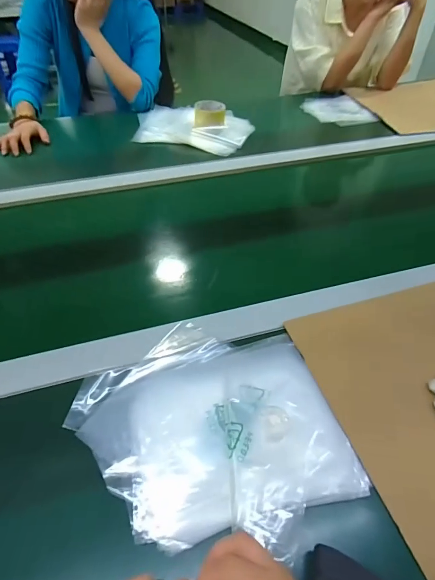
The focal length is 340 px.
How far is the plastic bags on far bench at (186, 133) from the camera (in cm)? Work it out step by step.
Edges: (138, 115), (251, 134)
True size ≈ 31.5 cm
Size in the image = √((251 - 138)² + (134 - 115)²) = 115 px
Distance from the camera = focal length × true size / size in the image = 340 × 31.5 / 115 = 93.1 cm
